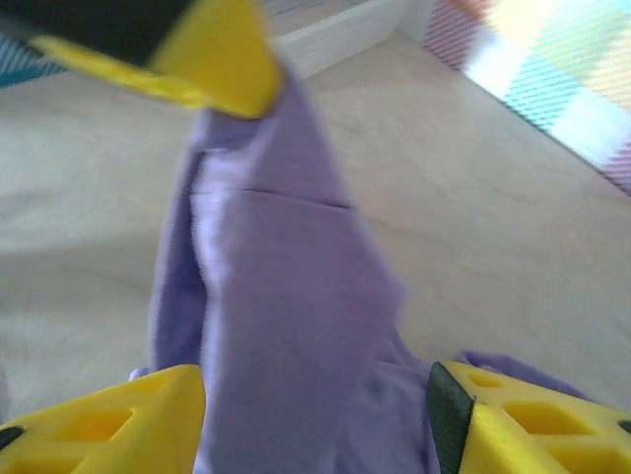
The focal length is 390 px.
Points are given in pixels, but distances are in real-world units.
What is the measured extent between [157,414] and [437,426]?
2.43 inches

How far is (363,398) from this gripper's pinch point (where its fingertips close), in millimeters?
213

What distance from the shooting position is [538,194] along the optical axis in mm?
491

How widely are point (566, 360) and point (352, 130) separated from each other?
1.194 feet

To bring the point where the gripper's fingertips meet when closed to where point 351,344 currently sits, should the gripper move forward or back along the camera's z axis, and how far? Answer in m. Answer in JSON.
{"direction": "forward", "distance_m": 0.046}

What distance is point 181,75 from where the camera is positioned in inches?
3.75

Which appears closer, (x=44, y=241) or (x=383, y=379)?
(x=383, y=379)

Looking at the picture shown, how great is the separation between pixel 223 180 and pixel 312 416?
89 millimetres

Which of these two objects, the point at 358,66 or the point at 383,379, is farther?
the point at 358,66

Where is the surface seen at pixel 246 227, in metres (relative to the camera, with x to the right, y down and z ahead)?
(-0.020, -0.003, 0.120)

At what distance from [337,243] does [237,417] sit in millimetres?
67

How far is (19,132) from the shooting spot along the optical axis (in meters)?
0.484

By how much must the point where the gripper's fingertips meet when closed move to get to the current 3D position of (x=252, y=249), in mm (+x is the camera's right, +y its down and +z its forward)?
(-20, -32, 28)

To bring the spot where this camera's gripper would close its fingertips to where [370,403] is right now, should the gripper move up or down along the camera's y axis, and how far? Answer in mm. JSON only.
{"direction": "down", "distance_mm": 86}

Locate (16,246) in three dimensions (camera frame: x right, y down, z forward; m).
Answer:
(-0.302, 0.008, 0.393)

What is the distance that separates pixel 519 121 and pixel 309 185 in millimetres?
564

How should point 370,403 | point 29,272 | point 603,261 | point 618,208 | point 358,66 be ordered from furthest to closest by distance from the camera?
point 358,66, point 618,208, point 603,261, point 29,272, point 370,403

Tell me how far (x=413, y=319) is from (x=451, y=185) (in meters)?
0.197

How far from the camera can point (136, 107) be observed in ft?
1.730

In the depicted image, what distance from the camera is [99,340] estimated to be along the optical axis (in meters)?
0.347

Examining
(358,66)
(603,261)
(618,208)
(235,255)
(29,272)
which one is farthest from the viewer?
(358,66)

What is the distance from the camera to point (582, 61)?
489 millimetres

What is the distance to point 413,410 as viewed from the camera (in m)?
0.286

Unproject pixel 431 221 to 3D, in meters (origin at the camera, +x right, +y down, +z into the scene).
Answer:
(0.141, -0.020, 0.452)

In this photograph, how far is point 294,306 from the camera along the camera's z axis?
0.128 meters

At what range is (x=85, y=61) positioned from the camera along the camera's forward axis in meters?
0.097

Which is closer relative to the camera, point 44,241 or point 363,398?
point 363,398
